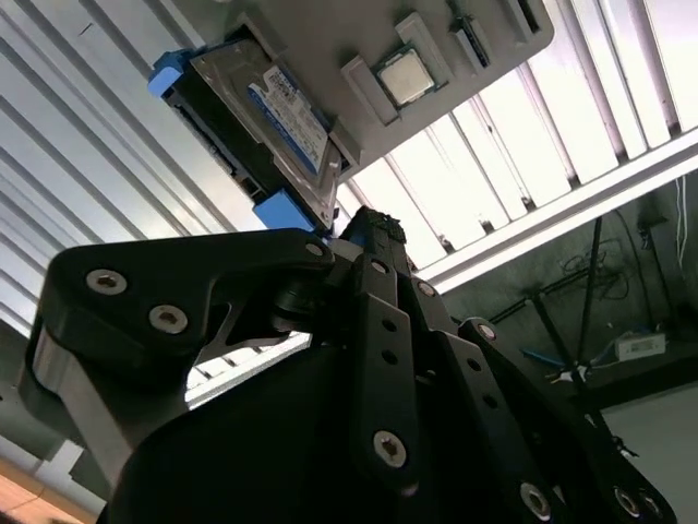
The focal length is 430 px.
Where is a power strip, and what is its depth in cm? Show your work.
Pixel: (636, 346)
Endpoints: (615, 350), (664, 341)
Span in the image = sqrt((664 - 615)^2 + (350 - 341)^2) = 50 px
Real span ≈ 16.1 cm
Distance from the camera = focal length * real span / span in the image = 430 * 16.1 / 50 = 138.5 cm
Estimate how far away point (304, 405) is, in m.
0.073
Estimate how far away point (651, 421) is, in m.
1.533
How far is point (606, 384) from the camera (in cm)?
162.9
